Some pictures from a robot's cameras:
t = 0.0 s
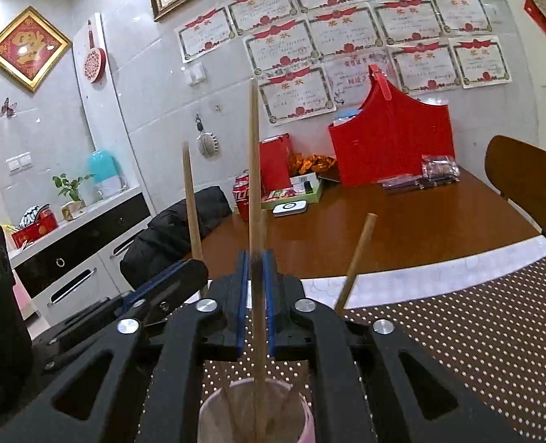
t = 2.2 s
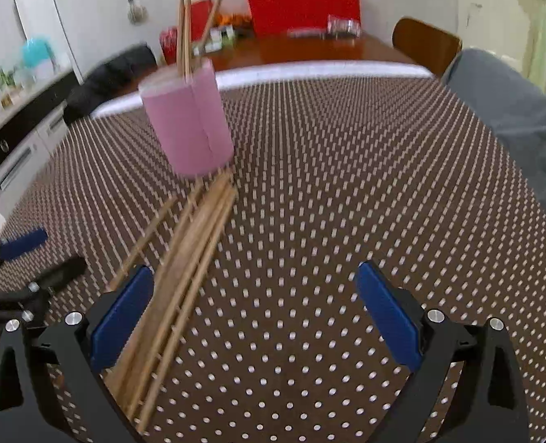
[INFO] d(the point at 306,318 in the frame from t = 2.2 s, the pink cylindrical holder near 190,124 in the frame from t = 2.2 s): 7.8 in.
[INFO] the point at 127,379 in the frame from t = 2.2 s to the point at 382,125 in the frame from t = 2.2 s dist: 14.8 in.
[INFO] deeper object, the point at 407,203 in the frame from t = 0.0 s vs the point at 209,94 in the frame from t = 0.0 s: The point at 209,94 in the frame from t = 0.0 s.
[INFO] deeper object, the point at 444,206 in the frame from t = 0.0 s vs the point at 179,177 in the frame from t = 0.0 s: The point at 179,177 in the frame from t = 0.0 s.
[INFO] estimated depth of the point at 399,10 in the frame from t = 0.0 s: 23.5 in.
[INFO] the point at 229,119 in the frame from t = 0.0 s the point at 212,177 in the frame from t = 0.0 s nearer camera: The point at 229,119 in the frame from t = 0.0 s.
